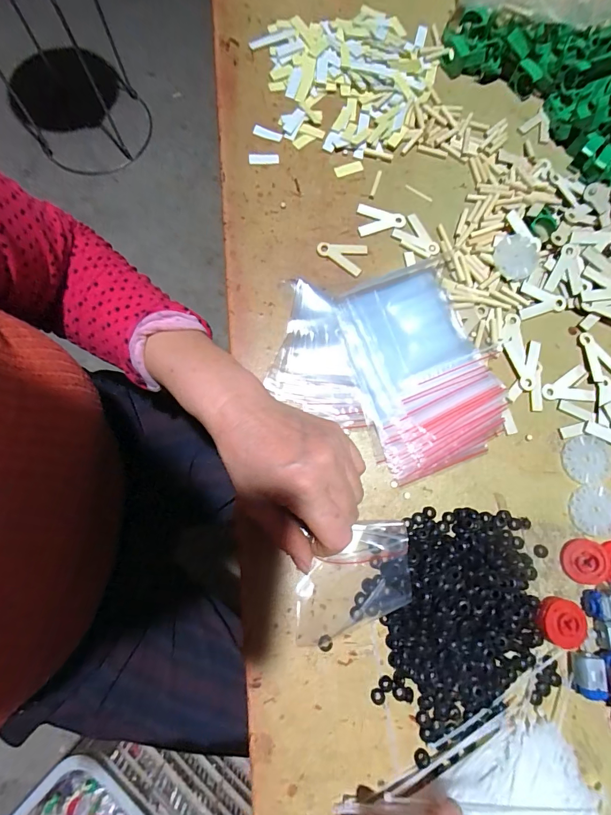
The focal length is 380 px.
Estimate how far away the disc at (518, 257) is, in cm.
34.1
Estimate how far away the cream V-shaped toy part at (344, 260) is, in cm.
34.1
